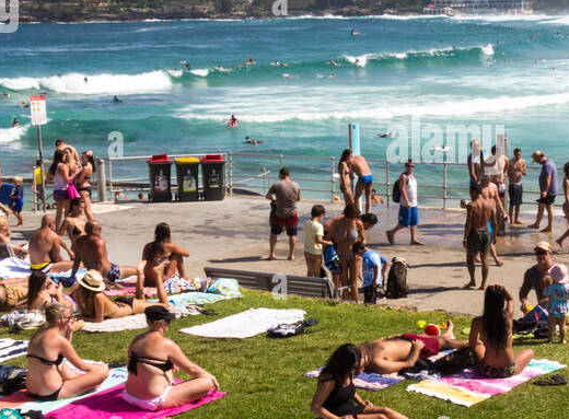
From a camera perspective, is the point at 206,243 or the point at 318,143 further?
the point at 318,143

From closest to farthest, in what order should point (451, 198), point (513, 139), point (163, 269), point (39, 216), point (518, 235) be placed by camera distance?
point (163, 269)
point (518, 235)
point (39, 216)
point (451, 198)
point (513, 139)

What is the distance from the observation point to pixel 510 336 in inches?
373

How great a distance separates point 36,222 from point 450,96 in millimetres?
40620

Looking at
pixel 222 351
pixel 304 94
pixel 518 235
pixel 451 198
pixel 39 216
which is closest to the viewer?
pixel 222 351

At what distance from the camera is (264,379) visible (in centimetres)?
988

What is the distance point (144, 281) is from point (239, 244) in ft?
15.5

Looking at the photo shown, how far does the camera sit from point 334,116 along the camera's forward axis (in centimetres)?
5018

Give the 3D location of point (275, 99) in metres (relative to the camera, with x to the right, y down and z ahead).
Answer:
(-0.48, -6.41, 60.79)

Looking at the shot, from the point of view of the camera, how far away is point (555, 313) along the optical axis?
34.9ft

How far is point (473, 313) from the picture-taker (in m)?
12.5

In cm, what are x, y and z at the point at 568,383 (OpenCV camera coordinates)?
(259, 160, 925)

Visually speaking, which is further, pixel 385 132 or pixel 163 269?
pixel 385 132

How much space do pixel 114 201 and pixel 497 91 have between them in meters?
42.4

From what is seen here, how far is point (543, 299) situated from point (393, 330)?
167 cm

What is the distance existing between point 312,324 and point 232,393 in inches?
88.4

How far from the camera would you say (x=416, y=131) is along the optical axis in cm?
4322

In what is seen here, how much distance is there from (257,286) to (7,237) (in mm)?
4695

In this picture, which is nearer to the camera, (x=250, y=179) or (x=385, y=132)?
(x=250, y=179)

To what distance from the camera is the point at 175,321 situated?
39.7ft

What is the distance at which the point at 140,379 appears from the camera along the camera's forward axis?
911 cm

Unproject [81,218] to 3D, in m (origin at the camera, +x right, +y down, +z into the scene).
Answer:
(-2.88, 0.12, 15.56)

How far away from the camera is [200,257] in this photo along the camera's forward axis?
16.5 m
